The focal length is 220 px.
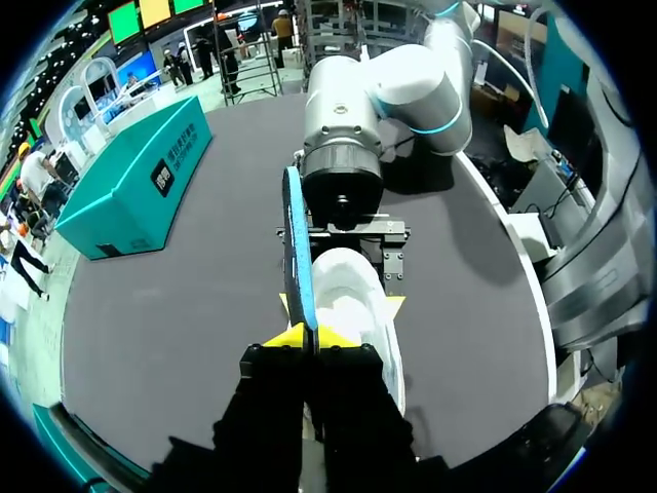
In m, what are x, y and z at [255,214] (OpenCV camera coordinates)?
(-0.103, -0.050, 0.328)

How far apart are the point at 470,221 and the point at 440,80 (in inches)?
9.33

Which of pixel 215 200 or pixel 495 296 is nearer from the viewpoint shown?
pixel 495 296

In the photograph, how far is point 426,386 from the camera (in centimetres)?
18.7

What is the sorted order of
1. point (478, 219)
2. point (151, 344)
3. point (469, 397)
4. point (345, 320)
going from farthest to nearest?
point (478, 219) → point (151, 344) → point (469, 397) → point (345, 320)

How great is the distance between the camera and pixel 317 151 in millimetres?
157

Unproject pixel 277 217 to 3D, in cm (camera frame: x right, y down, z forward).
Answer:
(-6.5, -4.3, 32.2)

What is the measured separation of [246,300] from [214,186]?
0.246 meters

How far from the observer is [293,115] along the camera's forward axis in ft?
1.708

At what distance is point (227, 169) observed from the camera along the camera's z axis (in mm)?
397

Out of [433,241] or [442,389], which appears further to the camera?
[433,241]

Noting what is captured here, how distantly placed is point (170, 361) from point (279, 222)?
0.257 meters

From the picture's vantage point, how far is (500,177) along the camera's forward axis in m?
1.425

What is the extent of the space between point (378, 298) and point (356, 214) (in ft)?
0.292

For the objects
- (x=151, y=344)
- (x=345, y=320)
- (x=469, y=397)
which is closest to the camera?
(x=345, y=320)

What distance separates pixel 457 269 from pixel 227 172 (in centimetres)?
44.3

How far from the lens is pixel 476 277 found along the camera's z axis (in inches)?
9.96

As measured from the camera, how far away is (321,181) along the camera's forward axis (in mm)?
154

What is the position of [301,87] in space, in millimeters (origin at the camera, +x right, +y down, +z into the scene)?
(-291, -2328, 2582)

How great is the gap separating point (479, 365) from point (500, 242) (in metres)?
0.212

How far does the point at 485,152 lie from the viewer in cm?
166.0

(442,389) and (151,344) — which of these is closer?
(442,389)

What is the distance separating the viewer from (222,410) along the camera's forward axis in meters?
0.179
